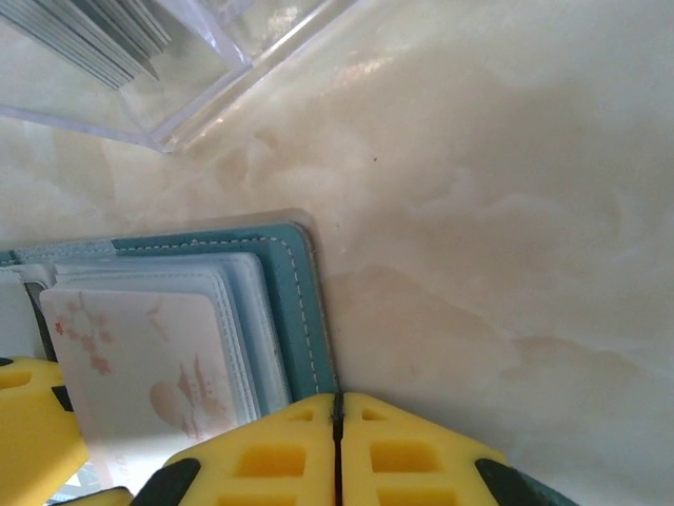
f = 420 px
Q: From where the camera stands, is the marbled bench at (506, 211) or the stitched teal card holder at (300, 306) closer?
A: the marbled bench
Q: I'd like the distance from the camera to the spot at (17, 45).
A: 105 mm
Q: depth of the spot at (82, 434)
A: 117 mm
